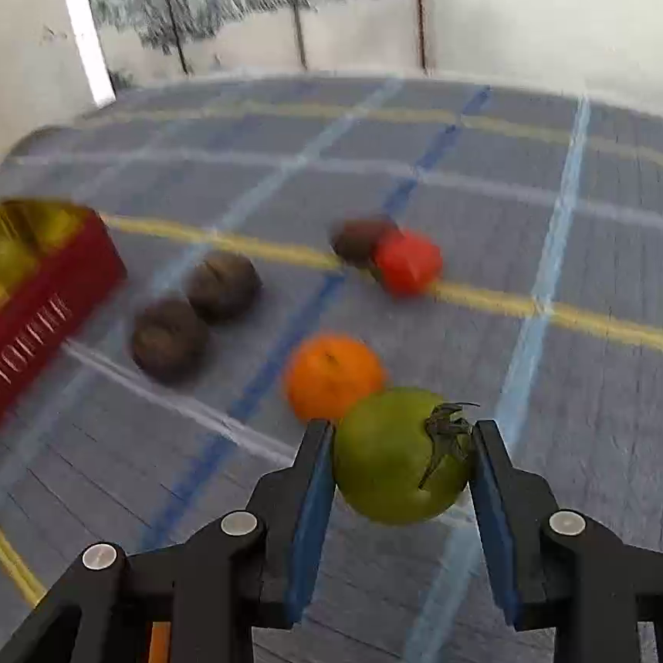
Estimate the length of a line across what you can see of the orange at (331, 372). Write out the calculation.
Physical size: about 3.7 cm
Edges: (288, 403), (368, 347)
Size in pixels = sqrt((368 - 288)^2 + (403 - 347)^2) = 98 px
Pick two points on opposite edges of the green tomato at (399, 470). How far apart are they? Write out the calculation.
Physical size: about 3.4 cm
Edges: (398, 526), (403, 386)
Size in pixels = sqrt((403 - 398)^2 + (526 - 386)^2) = 140 px
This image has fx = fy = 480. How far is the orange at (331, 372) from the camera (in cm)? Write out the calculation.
Distance = focal length * physical size / size in pixels = 480 * 3.7 / 98 = 18.1 cm
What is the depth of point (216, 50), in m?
1.210
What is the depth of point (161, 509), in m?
0.156
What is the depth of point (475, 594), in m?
0.132
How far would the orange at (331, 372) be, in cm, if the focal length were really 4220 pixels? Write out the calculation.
Distance = focal length * physical size / size in pixels = 4220 * 3.7 / 98 = 159.3 cm
